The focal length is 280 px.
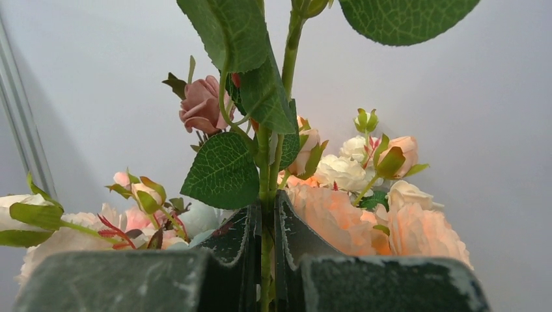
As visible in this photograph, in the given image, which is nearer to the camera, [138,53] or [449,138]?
[449,138]

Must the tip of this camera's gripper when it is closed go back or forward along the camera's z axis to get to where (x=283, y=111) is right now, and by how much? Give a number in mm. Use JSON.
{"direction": "back", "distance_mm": 50}

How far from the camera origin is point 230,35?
0.081 metres

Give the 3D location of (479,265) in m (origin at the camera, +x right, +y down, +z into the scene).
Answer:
(0.256, 0.136, 0.350)

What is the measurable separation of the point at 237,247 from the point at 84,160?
65.2cm

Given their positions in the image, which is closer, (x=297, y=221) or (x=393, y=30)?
(x=393, y=30)

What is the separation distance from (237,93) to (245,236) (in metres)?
0.052

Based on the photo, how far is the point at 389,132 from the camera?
35.7 centimetres

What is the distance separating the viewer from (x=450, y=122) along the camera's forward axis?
1.083ft

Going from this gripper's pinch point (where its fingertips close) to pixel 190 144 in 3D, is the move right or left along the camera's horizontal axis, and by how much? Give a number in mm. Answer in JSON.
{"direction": "left", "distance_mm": 146}

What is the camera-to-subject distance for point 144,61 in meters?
0.493

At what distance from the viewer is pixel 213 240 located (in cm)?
8.3

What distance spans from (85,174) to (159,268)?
69.2 centimetres

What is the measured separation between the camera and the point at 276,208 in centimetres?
11.5

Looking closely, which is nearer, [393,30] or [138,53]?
[393,30]

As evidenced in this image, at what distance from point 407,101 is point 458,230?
17.5 cm

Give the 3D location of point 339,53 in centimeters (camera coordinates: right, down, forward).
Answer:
(8.2, -13.6, 36.5)

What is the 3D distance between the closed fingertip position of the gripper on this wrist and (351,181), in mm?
172

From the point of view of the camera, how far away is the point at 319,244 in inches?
3.22

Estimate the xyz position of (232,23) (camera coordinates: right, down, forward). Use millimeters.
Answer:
(-12, -38, 79)

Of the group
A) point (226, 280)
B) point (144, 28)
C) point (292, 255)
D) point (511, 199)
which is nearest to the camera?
point (226, 280)

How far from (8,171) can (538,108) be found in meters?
0.904

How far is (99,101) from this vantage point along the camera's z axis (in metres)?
0.547

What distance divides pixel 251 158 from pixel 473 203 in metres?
0.335

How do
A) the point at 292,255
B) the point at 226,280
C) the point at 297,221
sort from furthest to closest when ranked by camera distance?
the point at 297,221 > the point at 292,255 > the point at 226,280

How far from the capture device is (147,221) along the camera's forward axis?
12.30 inches

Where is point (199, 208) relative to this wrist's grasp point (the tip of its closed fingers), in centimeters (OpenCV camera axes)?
(-7.2, 2.9, 12.9)
